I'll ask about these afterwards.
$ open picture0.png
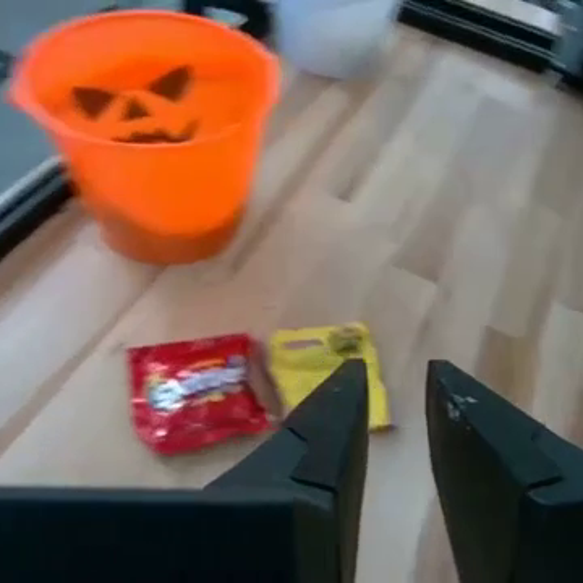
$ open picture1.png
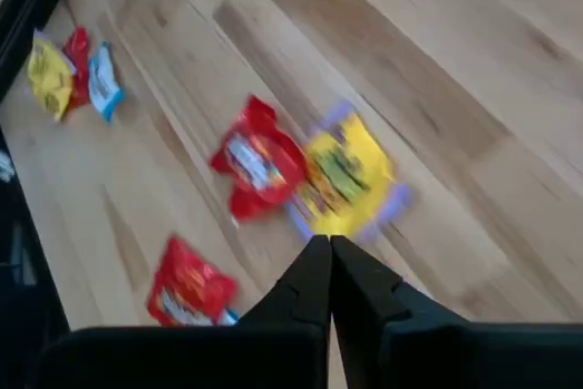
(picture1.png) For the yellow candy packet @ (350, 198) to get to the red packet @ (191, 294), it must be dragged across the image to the left.
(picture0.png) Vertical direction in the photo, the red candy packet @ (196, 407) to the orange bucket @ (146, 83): up.
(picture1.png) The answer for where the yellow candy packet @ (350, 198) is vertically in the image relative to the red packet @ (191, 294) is up.
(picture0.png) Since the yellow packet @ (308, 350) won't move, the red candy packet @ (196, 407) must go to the right in the image to meet it.
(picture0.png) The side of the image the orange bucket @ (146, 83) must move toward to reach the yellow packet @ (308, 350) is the right.
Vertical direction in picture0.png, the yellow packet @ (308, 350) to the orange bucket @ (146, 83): up.
